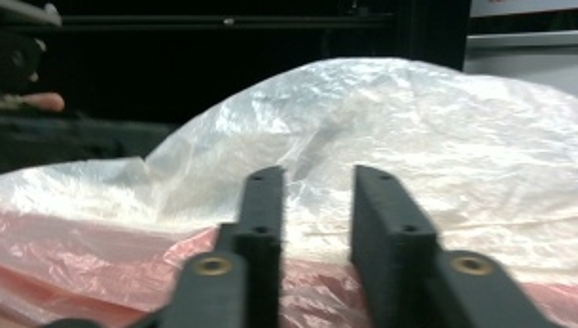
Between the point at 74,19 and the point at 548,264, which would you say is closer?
the point at 548,264

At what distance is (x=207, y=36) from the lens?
1269 millimetres

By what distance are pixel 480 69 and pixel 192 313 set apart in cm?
177.9

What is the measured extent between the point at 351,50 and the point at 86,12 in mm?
904

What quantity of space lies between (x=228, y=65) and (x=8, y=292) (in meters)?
1.28

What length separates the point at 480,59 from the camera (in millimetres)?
1614

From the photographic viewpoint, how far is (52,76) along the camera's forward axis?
1.10 meters

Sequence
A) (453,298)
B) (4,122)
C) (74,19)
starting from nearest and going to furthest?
(453,298) < (4,122) < (74,19)

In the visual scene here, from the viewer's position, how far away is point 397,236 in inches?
3.19

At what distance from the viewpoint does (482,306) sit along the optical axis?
0.207 feet

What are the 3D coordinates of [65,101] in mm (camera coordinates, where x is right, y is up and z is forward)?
(-619, 173, 1130)

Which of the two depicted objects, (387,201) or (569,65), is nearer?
(387,201)

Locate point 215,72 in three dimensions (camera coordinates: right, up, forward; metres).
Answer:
(-0.236, 0.289, 1.315)

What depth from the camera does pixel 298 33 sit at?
142.6 centimetres

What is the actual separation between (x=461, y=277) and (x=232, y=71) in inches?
52.34

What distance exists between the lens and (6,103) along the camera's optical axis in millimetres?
214

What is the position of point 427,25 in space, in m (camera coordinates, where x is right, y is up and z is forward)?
(0.488, 0.488, 1.468)

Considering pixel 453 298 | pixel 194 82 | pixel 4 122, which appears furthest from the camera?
pixel 194 82

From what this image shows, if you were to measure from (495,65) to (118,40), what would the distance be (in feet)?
4.33

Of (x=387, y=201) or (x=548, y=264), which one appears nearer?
(x=387, y=201)

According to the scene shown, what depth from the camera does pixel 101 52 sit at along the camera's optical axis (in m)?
1.14

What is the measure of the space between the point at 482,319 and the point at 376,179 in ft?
0.19

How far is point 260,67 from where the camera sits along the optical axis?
1390 mm
